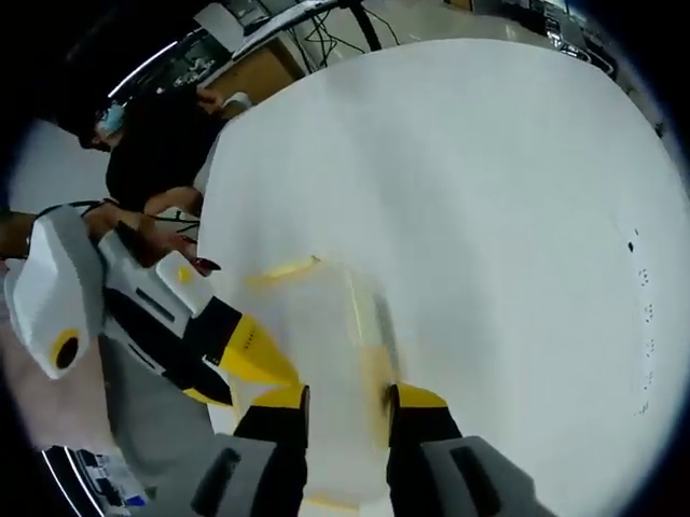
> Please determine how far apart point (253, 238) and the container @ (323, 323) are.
I get 13.9 centimetres.
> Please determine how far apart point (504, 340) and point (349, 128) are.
I get 28.7 centimetres.
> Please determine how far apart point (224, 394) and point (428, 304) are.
I get 17.7 centimetres.
